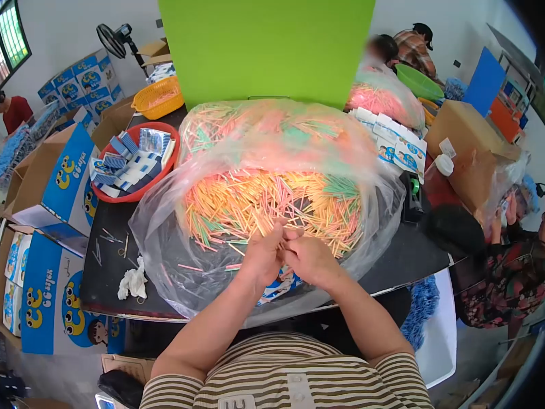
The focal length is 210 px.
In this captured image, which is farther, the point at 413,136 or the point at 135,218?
the point at 413,136

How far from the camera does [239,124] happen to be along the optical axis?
1.676 ft

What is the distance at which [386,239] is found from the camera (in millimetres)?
443

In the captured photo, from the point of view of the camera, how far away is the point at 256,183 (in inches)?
20.84

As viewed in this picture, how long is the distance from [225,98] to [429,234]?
0.81m

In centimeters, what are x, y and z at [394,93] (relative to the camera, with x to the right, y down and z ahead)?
(51.7, -45.1, 67.9)

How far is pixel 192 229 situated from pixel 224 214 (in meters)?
0.09

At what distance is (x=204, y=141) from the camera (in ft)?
1.58

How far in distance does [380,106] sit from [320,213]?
21.73 inches

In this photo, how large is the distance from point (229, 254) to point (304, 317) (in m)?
0.45

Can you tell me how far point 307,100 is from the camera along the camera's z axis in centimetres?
70.4

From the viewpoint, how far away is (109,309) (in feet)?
1.17

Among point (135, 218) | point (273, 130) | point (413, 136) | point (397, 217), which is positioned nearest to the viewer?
point (135, 218)

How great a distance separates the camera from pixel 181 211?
1.599ft

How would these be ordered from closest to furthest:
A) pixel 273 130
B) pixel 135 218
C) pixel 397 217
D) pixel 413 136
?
pixel 135 218
pixel 397 217
pixel 273 130
pixel 413 136

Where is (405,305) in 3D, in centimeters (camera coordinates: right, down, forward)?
(36.5, 26.8, 43.6)

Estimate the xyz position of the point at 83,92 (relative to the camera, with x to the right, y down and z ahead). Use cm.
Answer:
(-175.2, -108.5, 116.6)

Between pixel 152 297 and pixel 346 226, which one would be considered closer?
pixel 152 297

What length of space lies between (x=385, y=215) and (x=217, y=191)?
42.9 centimetres

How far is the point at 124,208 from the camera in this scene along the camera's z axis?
49.3cm

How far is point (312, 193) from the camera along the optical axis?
21.63 inches

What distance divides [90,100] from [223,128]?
1.95 m

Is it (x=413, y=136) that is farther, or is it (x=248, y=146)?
(x=413, y=136)
